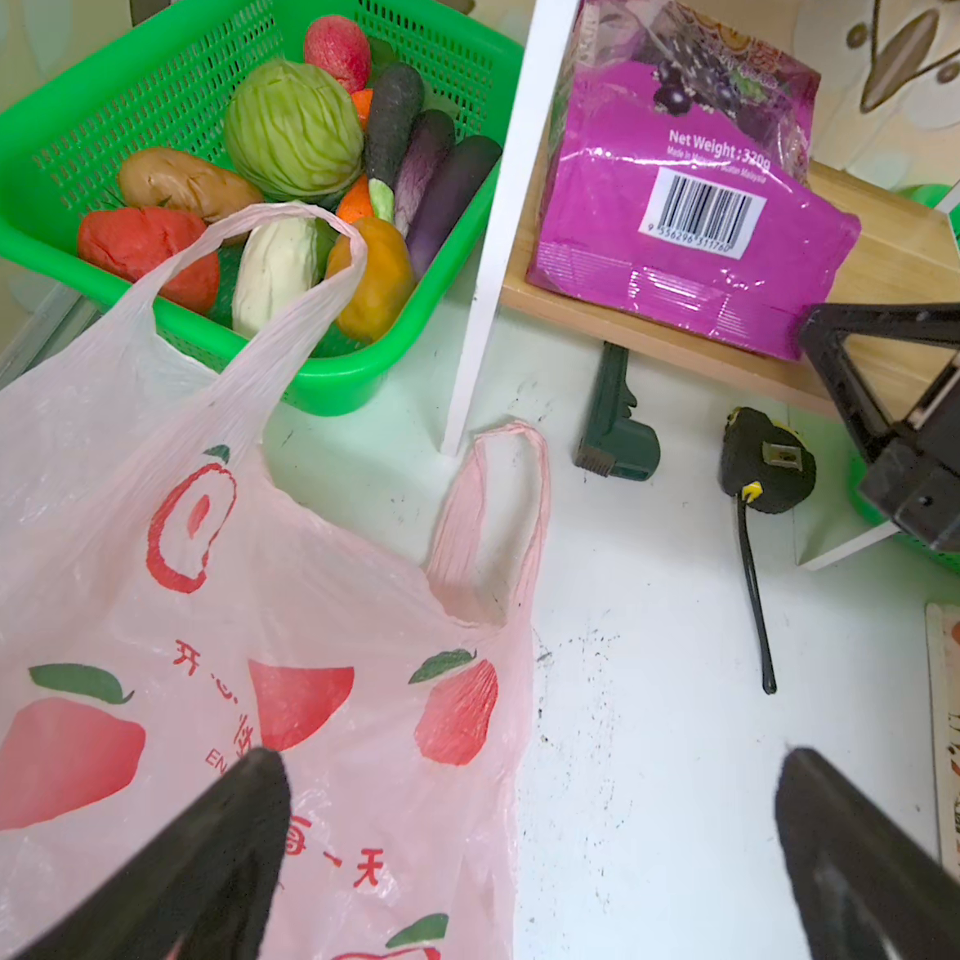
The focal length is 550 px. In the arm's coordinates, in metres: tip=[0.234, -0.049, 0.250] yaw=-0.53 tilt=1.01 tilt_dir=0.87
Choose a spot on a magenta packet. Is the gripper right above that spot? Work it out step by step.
Magenta packet: pixel (686, 233)
Going straight down, the gripper lands at: (432, 801)
Gap right in the image ≈ 0.072 m
Gap up in the image ≈ 0.185 m
Image right, in the arm's axes = (cos(yaw), sin(yaw)) = (cos(-0.53), sin(-0.53)) = (0.863, -0.506)
Image up, in the arm's axes = (-sin(yaw), cos(yaw)) = (0.506, 0.863)
Move = gap right × image right + gap up × image up = 0.072 × (0.863, -0.506) + 0.185 × (0.506, 0.863) = (0.156, 0.123) m
Goal = tip + move = (0.234, -0.049) + (0.156, 0.123) = (0.390, 0.074) m
Distance to move = √(0.156² + 0.123²) = 0.199 m
Lined up (within 0.02 m)? 0.199 ≥ 0.02, so no
